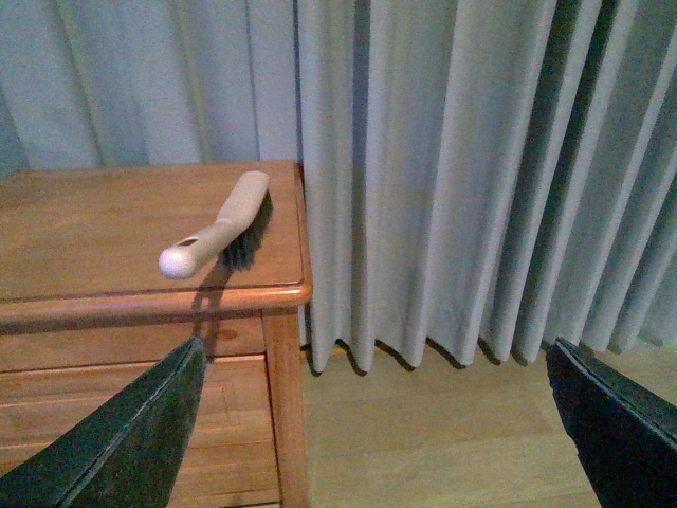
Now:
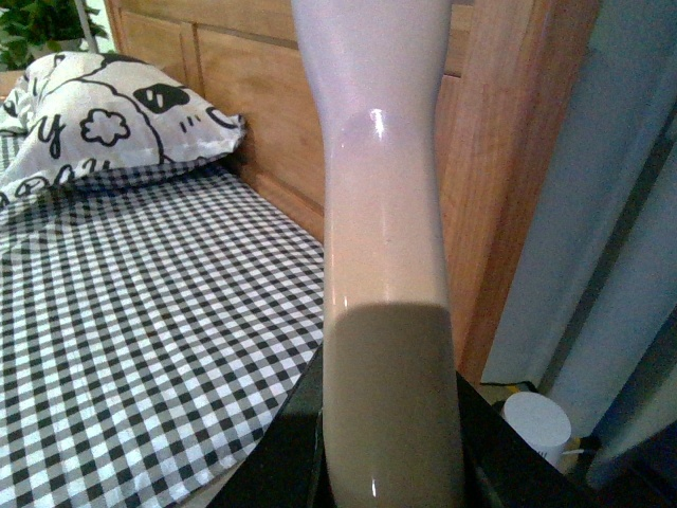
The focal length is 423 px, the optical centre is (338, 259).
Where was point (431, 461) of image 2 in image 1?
moved
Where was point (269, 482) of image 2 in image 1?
on the gripper
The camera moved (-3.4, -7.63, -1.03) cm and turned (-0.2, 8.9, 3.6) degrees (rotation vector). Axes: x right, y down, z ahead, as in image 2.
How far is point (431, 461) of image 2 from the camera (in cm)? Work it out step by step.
In image 1: it moved, so can't triangulate
Depth by eye ≈ 6.5 cm
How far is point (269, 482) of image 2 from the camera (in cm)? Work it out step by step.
In image 1: it moves with the camera, so can't triangulate
Depth by eye ≈ 6.2 cm
